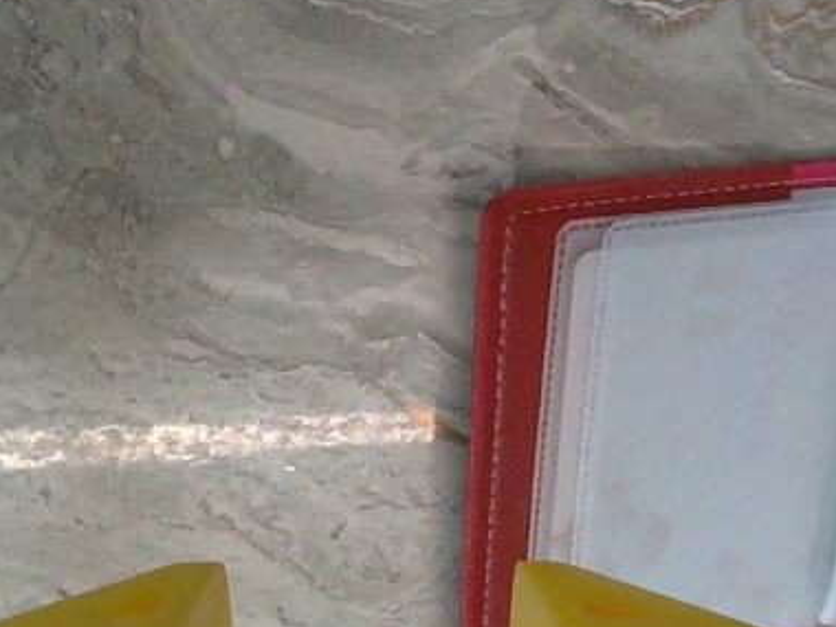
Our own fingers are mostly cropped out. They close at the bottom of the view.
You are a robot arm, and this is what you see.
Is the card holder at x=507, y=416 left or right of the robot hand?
Right
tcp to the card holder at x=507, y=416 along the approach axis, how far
0.047 m
